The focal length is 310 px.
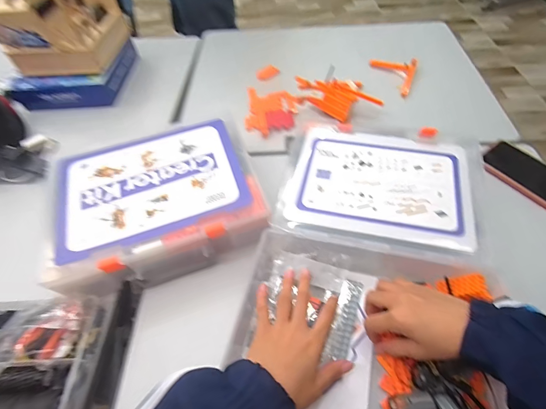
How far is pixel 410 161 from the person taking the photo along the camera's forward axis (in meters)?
0.490

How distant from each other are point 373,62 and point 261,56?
278mm

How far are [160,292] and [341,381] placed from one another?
27.2 centimetres

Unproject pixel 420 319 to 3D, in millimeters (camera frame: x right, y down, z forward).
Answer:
(157, 121, 321)

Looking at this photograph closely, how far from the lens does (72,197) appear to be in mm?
465

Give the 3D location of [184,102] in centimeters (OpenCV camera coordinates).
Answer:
(-19.9, -23.1, 71.3)

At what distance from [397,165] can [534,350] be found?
0.296 meters

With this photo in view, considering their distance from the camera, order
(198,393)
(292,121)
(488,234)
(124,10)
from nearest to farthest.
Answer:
1. (198,393)
2. (488,234)
3. (292,121)
4. (124,10)

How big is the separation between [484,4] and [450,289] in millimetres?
2301

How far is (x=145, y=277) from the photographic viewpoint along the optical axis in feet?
1.489

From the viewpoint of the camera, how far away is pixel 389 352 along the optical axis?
1.219 ft

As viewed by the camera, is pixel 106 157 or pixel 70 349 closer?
pixel 70 349

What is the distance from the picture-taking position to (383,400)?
13.99 inches

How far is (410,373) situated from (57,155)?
0.706m

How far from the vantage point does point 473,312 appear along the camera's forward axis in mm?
306

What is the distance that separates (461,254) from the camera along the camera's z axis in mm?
388

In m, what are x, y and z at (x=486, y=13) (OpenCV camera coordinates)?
(1.498, -1.340, 2.069)

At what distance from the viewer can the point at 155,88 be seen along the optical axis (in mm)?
741

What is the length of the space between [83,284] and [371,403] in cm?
39.6

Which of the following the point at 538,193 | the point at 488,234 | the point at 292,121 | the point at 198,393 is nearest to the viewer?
the point at 198,393

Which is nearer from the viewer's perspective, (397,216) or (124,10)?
(397,216)

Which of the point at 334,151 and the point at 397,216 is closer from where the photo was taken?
the point at 397,216

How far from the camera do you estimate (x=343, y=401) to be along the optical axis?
0.362 m
